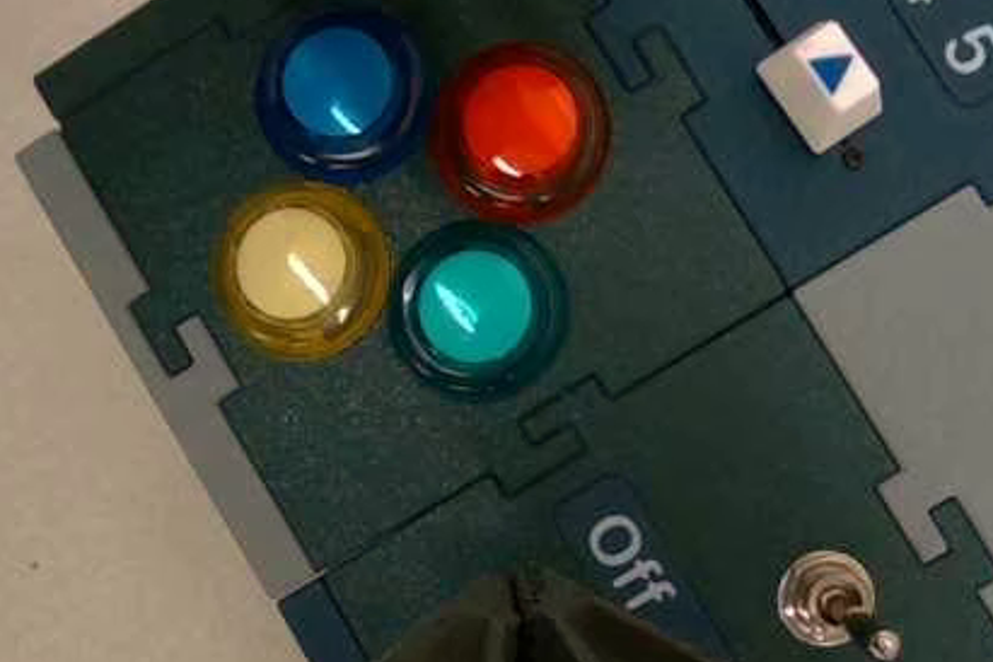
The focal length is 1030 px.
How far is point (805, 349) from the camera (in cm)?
18.2
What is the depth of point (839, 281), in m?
0.181
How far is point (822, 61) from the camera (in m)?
0.168
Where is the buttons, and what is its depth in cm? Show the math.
Pixel: (477, 305)
Opposite edges: (396, 292), (567, 329)
Apparent size = √((567 − 396)² + (329 − 292)²) = 175 px
Actual size ≈ 3.1 cm
Depth = focal length × actual size ÷ apparent size = 1030 × 3.1 ÷ 175 = 18.2 cm
